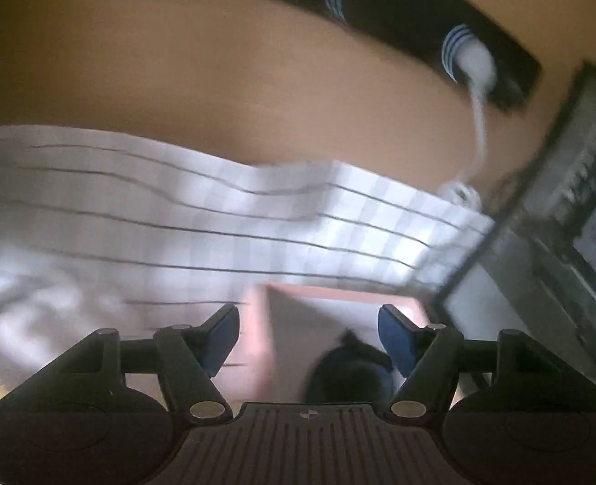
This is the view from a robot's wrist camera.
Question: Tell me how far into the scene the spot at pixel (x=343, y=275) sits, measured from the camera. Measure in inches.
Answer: 17.0

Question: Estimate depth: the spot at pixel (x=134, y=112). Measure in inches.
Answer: 10.5

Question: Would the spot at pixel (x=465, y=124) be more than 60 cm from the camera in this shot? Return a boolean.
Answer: false

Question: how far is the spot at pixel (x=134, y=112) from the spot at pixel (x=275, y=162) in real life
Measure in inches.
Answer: 5.9

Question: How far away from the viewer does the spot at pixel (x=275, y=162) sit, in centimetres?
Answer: 34.0

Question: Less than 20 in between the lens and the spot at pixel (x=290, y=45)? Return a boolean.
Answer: true

